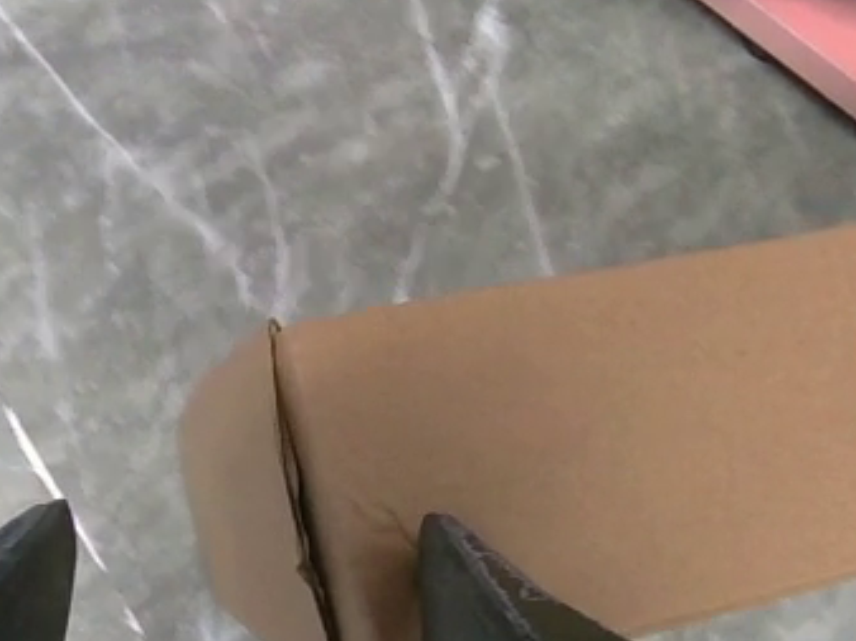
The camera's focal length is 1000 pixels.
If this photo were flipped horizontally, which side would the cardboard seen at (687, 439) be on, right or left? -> Left
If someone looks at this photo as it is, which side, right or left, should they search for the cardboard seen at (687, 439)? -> Right
